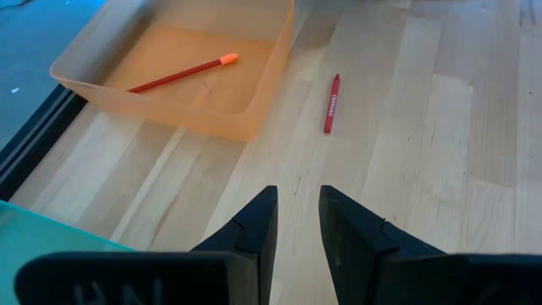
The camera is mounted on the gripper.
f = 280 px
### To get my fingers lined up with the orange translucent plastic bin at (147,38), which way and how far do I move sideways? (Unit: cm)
20.8 to the left

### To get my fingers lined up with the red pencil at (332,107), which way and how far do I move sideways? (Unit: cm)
6.1 to the right

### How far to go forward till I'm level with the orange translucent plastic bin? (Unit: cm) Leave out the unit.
36.6

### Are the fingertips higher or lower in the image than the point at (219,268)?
higher

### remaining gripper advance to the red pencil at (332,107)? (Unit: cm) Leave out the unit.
23.9

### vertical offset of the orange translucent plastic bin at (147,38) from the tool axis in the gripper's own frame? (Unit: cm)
8.2 up

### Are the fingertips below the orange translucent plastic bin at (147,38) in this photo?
yes

